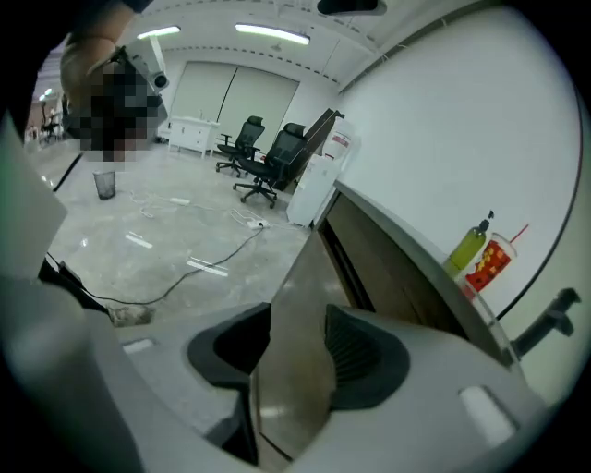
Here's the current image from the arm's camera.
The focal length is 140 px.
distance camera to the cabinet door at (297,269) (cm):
26.9
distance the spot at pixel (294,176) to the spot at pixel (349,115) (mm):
1321
